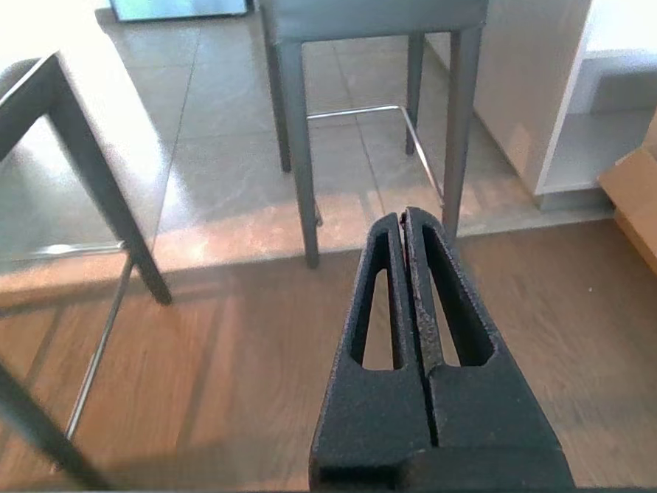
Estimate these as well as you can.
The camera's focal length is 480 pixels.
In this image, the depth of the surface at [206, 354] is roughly 0.997 m.
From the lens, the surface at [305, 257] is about 1.169 m away.
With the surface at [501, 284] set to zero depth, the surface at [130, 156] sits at 0.447 m.
